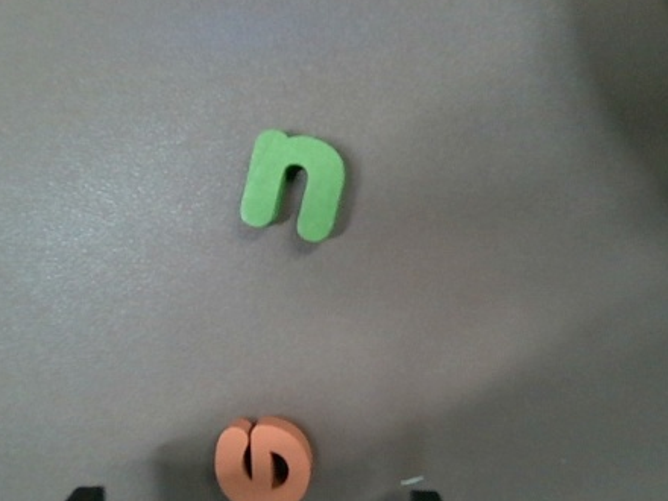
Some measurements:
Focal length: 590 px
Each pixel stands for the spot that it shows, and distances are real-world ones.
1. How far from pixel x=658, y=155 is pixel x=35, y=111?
The real-world distance between pixel x=35, y=111 and pixel x=658, y=155 is approximately 15.6 centimeters.
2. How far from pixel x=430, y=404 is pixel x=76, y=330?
The real-world distance between pixel x=76, y=330 and pixel x=430, y=404 is approximately 9.8 centimeters.
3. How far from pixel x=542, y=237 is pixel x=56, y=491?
The real-world distance between pixel x=56, y=491 and pixel x=542, y=237 is approximately 15.2 centimeters.
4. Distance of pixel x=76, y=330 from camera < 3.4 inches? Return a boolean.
False
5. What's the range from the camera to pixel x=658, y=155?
Measured from the camera, pixel x=658, y=155 is 14.4 centimeters away.
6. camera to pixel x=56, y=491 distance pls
The camera is separated from pixel x=56, y=491 by 16.2 centimeters.
